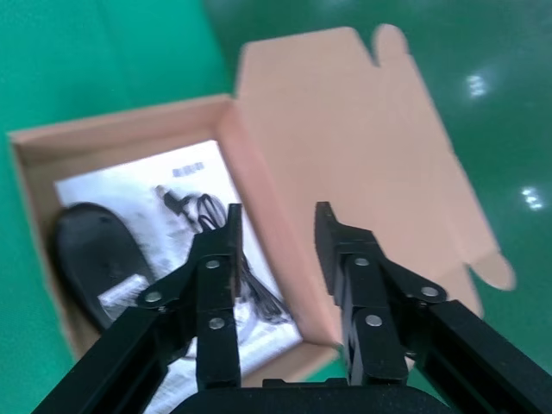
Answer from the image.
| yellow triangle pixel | Not in view |
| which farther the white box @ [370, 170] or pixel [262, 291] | Not in frame |
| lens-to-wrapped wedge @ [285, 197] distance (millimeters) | Can't see any wrapped wedge |
| pixel [52, 144] camera depth (millimeters) | 267 |
| mouse in frame | Yes |
